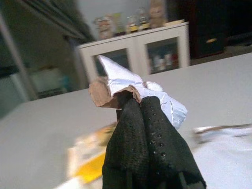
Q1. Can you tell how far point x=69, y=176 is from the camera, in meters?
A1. 0.260 meters.

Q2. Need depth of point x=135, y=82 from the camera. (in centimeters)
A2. 14.6 centimeters.

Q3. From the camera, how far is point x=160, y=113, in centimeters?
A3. 7.6 centimeters.

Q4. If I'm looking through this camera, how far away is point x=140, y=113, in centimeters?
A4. 7.9 centimeters.

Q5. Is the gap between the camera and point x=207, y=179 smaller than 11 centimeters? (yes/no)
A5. No.

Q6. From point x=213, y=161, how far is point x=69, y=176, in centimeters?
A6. 22.5 centimeters.

